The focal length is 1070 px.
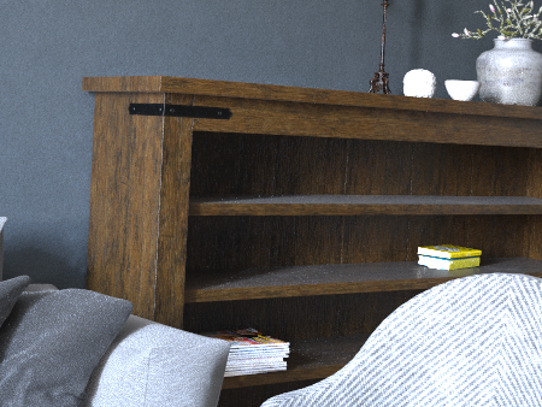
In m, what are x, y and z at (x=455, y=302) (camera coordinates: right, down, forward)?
(0.34, 0.18, 1.97)

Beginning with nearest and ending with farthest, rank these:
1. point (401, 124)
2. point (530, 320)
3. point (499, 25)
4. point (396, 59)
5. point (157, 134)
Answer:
point (530, 320) < point (157, 134) < point (401, 124) < point (396, 59) < point (499, 25)

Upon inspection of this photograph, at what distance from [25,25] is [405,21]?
1.40 meters

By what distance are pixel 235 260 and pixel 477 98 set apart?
1.21 meters

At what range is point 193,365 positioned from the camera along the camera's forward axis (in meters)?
2.26

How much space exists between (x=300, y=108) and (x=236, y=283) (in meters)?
0.52

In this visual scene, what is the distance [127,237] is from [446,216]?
4.62 ft

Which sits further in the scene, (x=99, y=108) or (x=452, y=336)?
(x=99, y=108)

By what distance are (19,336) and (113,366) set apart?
21cm

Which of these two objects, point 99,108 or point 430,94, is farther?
point 430,94

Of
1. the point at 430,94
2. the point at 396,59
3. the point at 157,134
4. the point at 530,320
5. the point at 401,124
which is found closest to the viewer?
the point at 530,320

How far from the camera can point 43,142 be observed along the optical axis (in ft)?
9.78

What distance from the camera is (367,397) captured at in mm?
1976

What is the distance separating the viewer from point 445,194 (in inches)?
151

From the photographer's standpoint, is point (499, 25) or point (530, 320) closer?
point (530, 320)

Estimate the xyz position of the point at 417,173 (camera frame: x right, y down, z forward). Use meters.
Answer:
(0.51, -0.10, 3.74)

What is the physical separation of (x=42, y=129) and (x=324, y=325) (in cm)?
118

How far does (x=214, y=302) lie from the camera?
330 cm

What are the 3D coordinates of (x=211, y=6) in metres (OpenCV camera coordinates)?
(-0.18, -0.60, 3.25)

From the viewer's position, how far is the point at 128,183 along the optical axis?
9.40 feet

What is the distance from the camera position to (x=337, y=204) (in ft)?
10.2

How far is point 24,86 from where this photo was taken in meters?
2.93

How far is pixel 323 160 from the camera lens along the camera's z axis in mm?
3499
